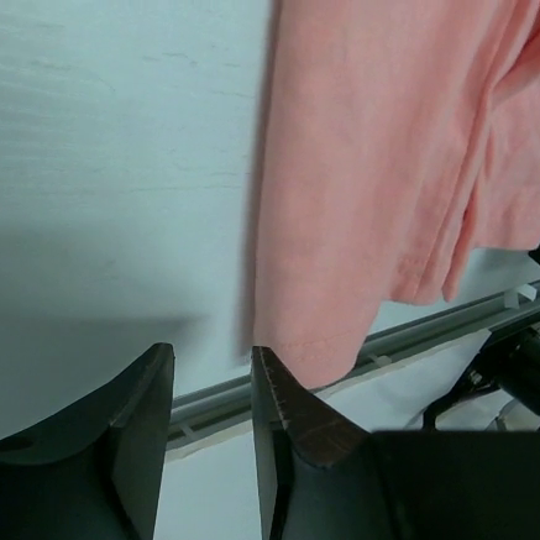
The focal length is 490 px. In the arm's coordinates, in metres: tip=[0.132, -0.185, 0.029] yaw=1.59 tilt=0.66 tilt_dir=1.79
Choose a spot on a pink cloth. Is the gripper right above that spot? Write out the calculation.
Pink cloth: at (423, 124)
Spot straight below the gripper: (176, 320)
Error right in the image ≈ 0.100 m
Error up in the image ≈ 0.044 m
Image right, in the arm's axes = (cos(yaw), sin(yaw)) = (cos(1.59), sin(1.59)) = (-0.019, 1.000)
Image up, in the arm's axes = (-sin(yaw), cos(yaw)) = (-1.000, -0.019)
Move = error right · image right + error up · image up = 0.100 · (-0.019, 1.000) + 0.044 · (-1.000, -0.019) = (-0.046, 0.099) m
Target = tip + move = (0.132, -0.185) + (-0.046, 0.099) = (0.086, -0.086) m
Distance to move = √((-0.046)² + 0.099²) = 0.109 m
Lined up (within 0.02 m)? 0.109 ≥ 0.02, so no
